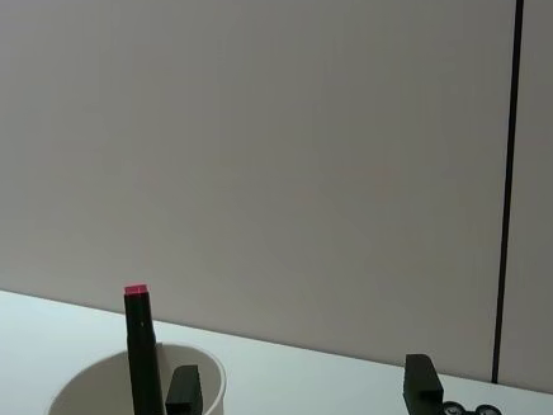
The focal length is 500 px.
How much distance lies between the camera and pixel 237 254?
1.510 ft

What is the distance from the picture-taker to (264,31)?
367 millimetres

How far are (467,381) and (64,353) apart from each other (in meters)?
0.377

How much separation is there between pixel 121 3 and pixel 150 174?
14.7cm

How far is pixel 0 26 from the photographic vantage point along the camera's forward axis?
0.482m

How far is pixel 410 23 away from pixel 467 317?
22.1cm

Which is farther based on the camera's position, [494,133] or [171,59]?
[171,59]

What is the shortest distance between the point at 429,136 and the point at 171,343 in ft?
0.706

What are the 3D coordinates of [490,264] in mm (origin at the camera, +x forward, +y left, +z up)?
(356, -155, -42)

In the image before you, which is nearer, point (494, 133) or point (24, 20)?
point (494, 133)

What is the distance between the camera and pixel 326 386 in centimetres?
40.2

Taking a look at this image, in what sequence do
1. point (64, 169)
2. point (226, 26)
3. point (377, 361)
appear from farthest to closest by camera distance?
point (64, 169)
point (377, 361)
point (226, 26)

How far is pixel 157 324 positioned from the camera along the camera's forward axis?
525 mm

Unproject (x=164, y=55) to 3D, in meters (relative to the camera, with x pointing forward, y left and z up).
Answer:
(0.416, 0.092, 0.124)

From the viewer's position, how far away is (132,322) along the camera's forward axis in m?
0.276

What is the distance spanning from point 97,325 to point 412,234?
13.69 inches

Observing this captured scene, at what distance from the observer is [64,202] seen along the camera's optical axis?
0.537 m

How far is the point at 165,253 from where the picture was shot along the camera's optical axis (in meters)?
0.501

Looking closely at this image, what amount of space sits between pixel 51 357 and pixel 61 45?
0.296 meters

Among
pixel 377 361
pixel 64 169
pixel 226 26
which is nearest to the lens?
pixel 226 26

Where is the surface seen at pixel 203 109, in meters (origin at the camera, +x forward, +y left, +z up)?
(0.418, 0.060, 0.080)

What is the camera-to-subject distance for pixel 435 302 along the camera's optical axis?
1.271 feet

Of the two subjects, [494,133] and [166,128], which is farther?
[166,128]
